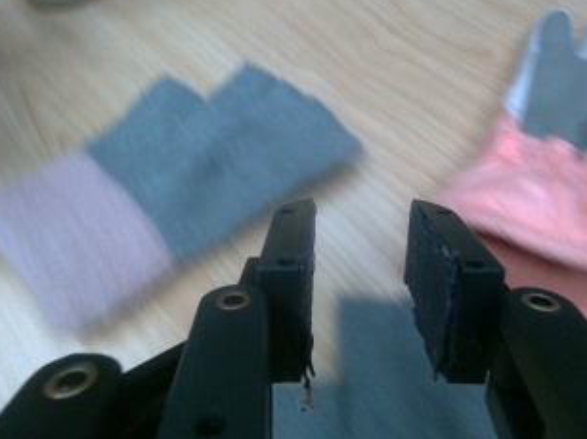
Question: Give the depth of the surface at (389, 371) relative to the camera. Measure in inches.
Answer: 6.1in

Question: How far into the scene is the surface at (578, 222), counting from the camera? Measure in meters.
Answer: 0.134m

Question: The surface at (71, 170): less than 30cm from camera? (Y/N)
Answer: Y

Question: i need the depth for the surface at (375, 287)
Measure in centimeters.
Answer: 17.8cm

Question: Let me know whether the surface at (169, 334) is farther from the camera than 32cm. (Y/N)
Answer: N

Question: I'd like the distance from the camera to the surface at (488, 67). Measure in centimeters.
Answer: 24.3cm

